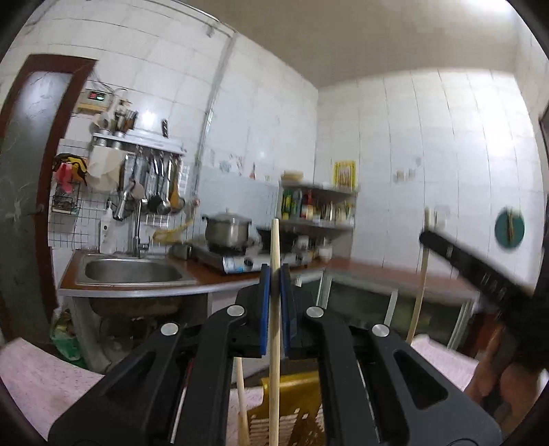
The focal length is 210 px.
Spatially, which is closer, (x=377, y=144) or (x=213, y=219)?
(x=213, y=219)

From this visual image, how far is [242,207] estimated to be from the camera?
163.5 cm

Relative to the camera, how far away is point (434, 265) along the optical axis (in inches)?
53.24

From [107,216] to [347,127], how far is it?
7.377 ft

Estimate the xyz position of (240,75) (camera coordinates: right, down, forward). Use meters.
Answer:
(-0.285, -1.197, 1.474)

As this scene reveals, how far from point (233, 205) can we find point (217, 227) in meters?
0.510

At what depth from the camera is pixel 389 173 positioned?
1.699 meters

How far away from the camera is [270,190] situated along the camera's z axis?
1840 mm

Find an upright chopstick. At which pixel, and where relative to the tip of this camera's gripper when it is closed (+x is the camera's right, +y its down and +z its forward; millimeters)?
(275, 343), offset (1, 31, -33)

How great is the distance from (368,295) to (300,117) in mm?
1823

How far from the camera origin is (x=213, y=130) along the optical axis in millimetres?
1372

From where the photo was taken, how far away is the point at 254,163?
1683 mm

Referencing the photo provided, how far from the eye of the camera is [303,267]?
53.13 inches

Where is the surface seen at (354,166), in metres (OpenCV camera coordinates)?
(0.794, -0.519, 1.954)

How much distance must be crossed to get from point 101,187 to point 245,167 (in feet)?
3.527

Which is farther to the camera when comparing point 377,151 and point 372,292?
point 377,151

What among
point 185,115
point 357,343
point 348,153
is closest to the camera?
point 357,343

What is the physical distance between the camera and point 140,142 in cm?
93.8

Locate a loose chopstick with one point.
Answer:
[242,401]
